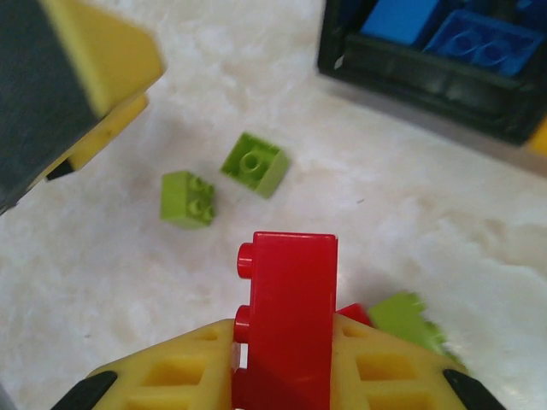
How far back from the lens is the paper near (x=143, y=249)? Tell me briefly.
No paper in view, so I can't say.
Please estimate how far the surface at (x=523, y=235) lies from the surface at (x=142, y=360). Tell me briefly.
Between the surface at (x=523, y=235) and the surface at (x=142, y=360), the distance is 18.9cm.
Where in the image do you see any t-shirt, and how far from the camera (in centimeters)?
I can't see the t-shirt here.
